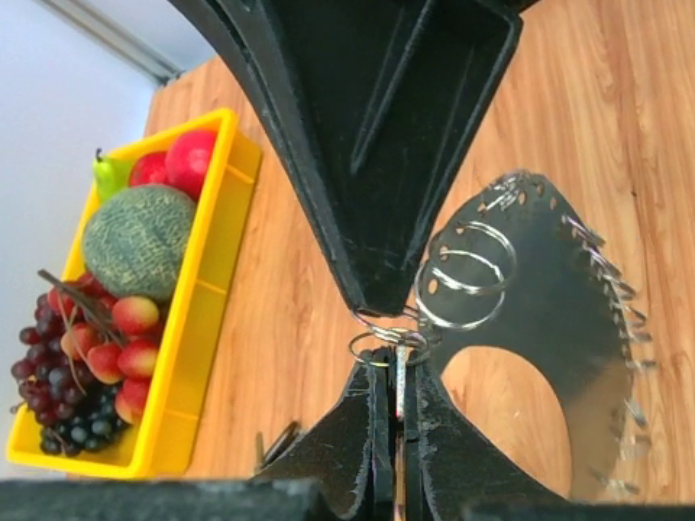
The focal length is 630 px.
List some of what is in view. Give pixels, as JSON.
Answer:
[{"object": "small wire ring", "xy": [387, 340]}]

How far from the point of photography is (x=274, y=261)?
2.021 ft

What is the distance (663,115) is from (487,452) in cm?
39.2

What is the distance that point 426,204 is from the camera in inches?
6.22

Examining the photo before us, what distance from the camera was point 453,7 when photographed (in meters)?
0.149

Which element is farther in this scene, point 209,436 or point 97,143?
point 97,143

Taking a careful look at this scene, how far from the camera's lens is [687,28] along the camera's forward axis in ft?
1.388

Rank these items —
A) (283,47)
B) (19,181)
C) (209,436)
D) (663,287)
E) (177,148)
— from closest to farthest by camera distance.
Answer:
(283,47)
(663,287)
(209,436)
(177,148)
(19,181)

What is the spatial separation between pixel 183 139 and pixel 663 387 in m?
0.520

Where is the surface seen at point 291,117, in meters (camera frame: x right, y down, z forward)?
(-0.012, -0.033, 0.147)

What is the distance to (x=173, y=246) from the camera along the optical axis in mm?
601

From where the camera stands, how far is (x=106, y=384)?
0.644 metres

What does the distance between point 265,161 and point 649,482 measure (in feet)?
1.638

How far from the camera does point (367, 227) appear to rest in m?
0.153

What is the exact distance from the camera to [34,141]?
80.7 centimetres

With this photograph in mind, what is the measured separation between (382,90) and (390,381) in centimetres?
7.0

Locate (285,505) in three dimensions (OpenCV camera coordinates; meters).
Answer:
(-0.003, 0.014, 0.034)

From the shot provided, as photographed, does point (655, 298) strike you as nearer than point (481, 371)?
Yes
